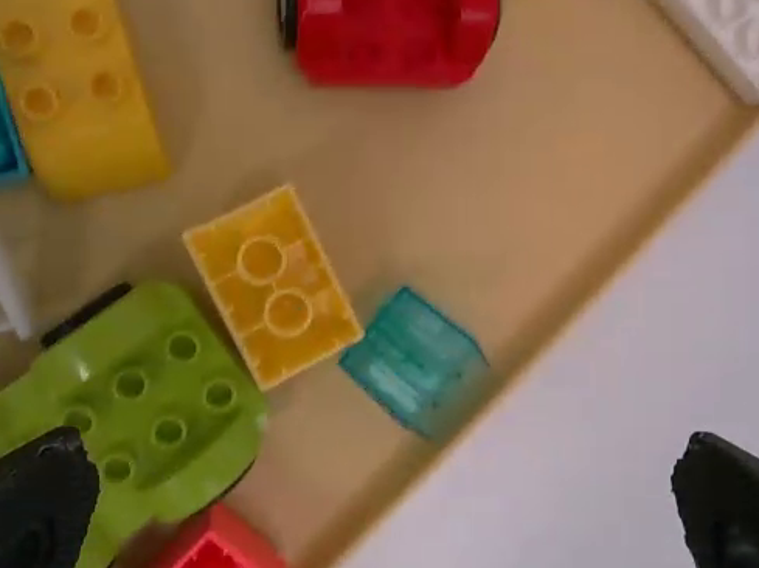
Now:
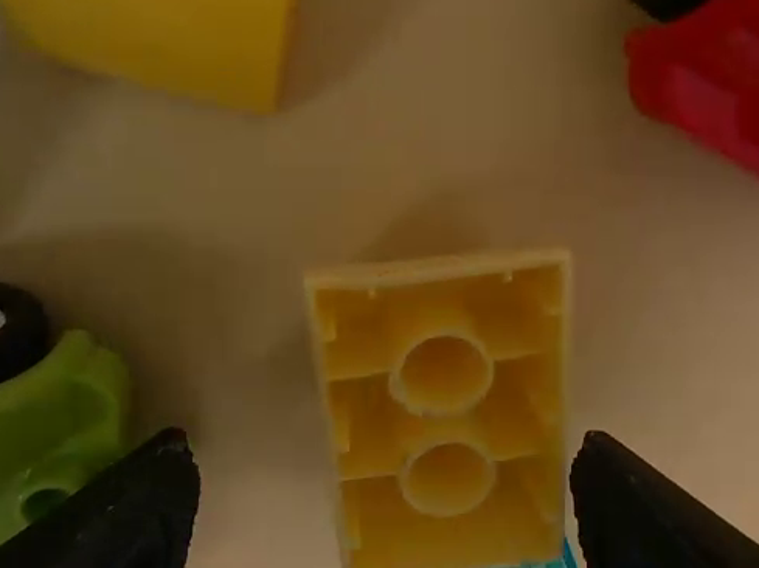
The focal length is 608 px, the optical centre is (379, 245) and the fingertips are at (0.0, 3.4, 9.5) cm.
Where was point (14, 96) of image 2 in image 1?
[59, 227]
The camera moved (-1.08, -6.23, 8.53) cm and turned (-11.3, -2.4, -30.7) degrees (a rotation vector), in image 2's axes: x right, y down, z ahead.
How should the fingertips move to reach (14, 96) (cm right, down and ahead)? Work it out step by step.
Match in image 1: (59, 227)
Lens distortion: small
With the camera's turn undone = (59, 227) rotated by (11.3, 2.4, 30.7) degrees = (161, -50)
Parallax in x = 161 - 14 = 147 px
Pixels from centre = 161 - 379 = -218 px
Depth = (focal length * move right - pixels from centre * move ahead) / parallax = (608 * (-1.08) - (-218) * 8.53) / 147 = (-656.64 - (-1859.54)) / 147 = 1202.9 / 147 = 8.2 cm
Right of the camera = (x - centre x) * depth / focal length = (14 - 379) * 8.2 / 608 = -4.9 cm
Down from the camera = (y - centre y) * depth / focal length = (96 - 245) * 8.2 / 608 = -2.0 cm
From the fingertips = (right, down, depth) - fingertips = (-4.9, -2.0, 8.2) - (0.0, 3.4, 9.5) = (-4.9, -5.4, -1.3) cm
Between the fingers? no
